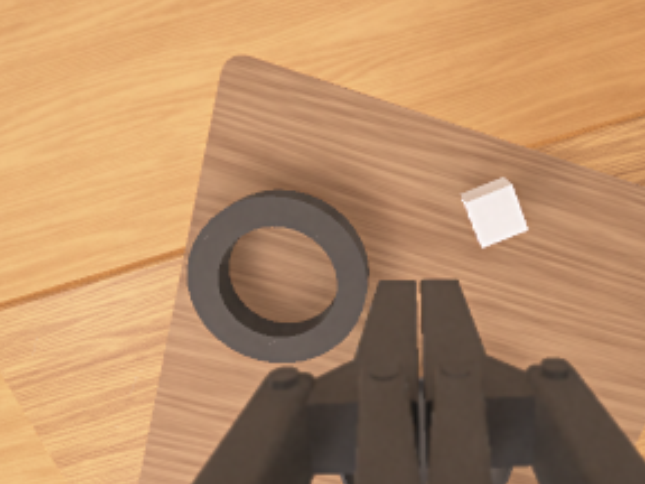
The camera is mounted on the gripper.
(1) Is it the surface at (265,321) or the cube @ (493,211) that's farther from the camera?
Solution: The surface at (265,321), I'd say.
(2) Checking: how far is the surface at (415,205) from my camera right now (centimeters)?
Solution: Somewhere near 37 centimeters.
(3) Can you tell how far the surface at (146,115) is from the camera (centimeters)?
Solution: Maybe 131 centimeters.
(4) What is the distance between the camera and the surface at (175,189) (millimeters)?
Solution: Maybe 1340 millimeters.
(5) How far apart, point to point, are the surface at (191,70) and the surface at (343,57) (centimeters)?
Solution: I get 32 centimeters.
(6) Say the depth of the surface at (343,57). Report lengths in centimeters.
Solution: It's roughly 121 centimeters from the lens.
